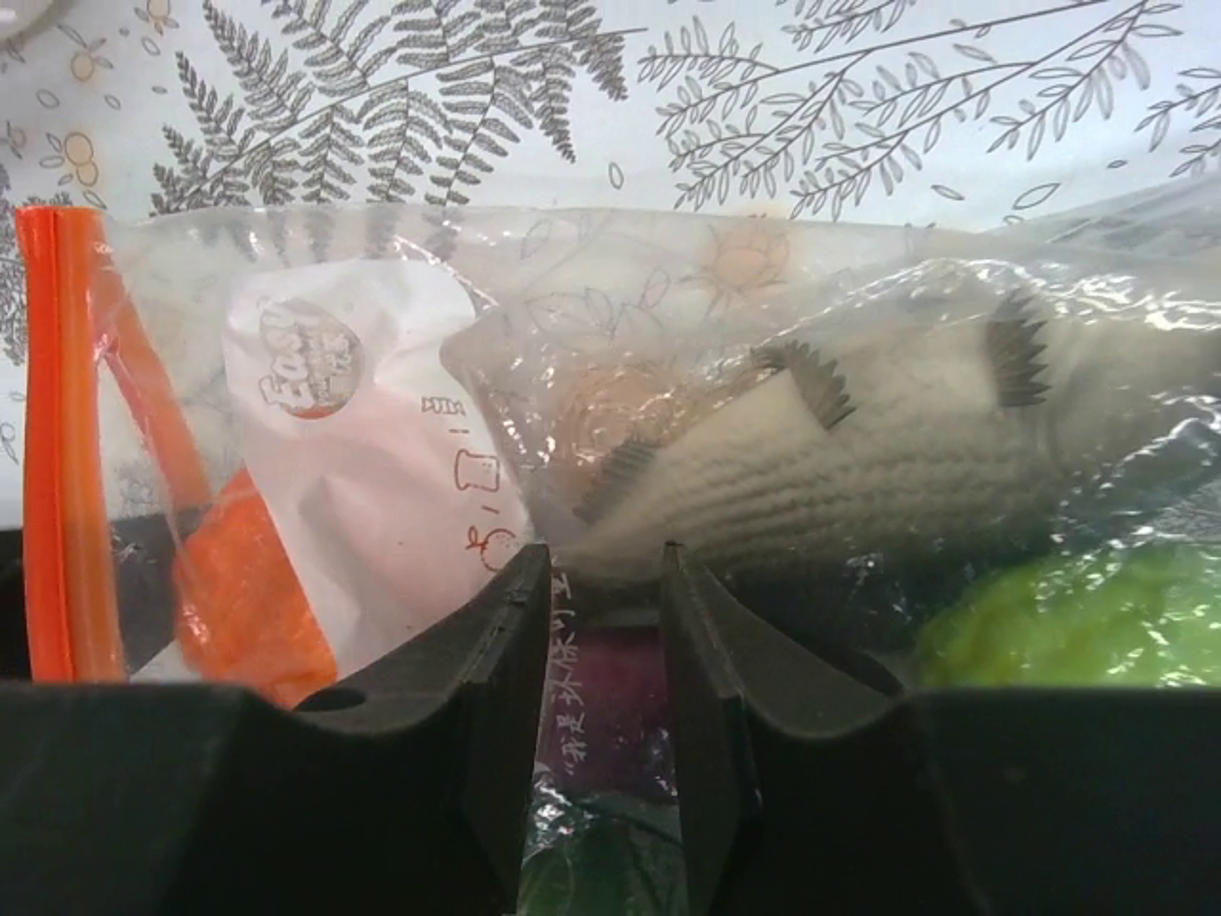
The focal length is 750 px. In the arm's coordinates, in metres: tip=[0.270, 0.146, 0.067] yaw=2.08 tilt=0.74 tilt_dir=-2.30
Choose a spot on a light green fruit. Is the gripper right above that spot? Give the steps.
Light green fruit: at (1126, 619)
Where the gripper would land: (632, 535)
Error right in the image ≈ 0.091 m
Error up in the image ≈ -0.001 m
Image right, in the arm's axes = (cos(yaw), sin(yaw)) = (cos(2.08), sin(2.08)) = (-0.487, 0.873)
Image up, in the arm's axes = (-sin(yaw), cos(yaw)) = (-0.873, -0.487)
Move = error right × image right + error up × image up = 0.091 × (-0.487, 0.873) + (-0.001) × (-0.873, -0.487) = (-0.043, 0.080) m
Target = tip + move = (0.270, 0.146) + (-0.043, 0.080) = (0.227, 0.226) m
Distance to move = √((-0.043)² + 0.080²) = 0.091 m
Lined up (within 0.02 m)? 0.091 ≥ 0.02, so no
